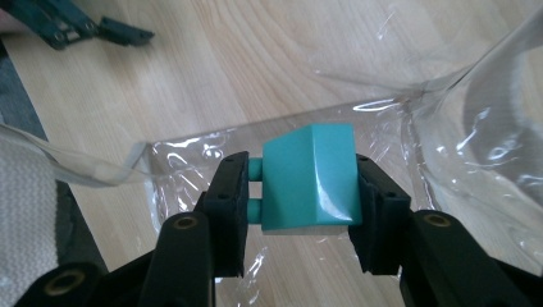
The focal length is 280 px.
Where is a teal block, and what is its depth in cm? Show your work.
Location: (310, 172)
Edge pixels: (304, 127), (311, 226)
Apparent size = √((311 - 304)² + (226 - 127)²) = 99 px
Physical size ≈ 3.1 cm
Distance = focal length · physical size / apparent size = 280 · 3.1 / 99 = 8.8 cm
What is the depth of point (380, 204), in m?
0.071
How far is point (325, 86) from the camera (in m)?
0.241
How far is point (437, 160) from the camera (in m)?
0.235
